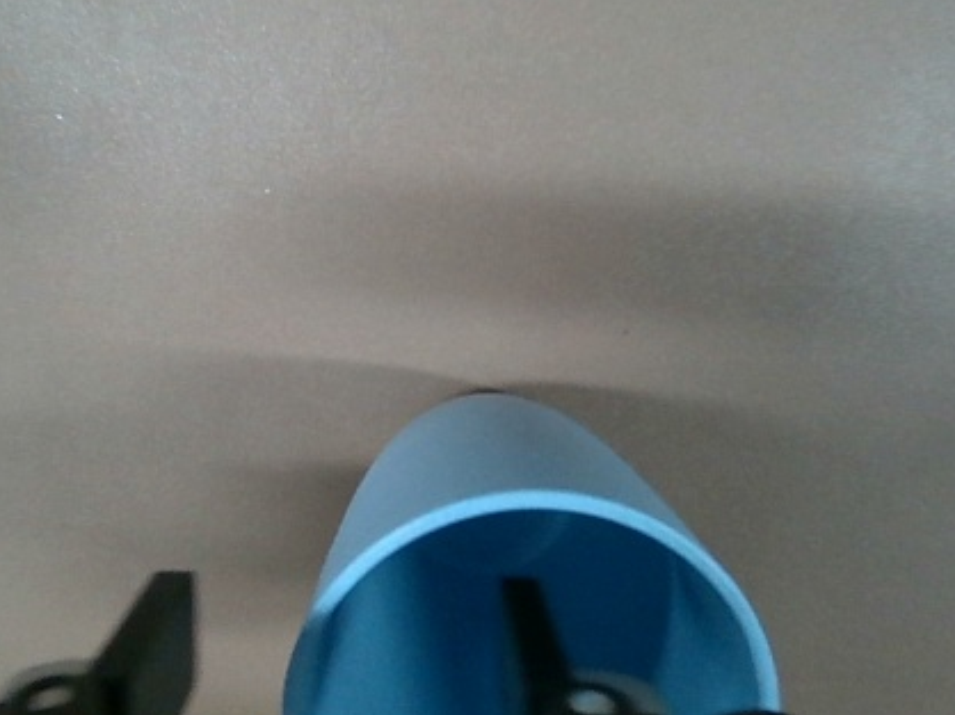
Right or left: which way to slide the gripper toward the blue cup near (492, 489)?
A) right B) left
A)
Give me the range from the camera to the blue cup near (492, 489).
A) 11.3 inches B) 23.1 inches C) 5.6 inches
C)
